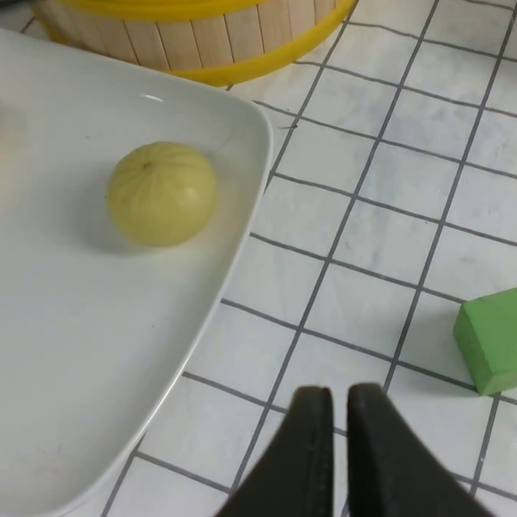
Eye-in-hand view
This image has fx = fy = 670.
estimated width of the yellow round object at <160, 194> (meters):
0.051
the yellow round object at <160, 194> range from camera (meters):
0.313
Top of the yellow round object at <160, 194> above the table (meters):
0.047
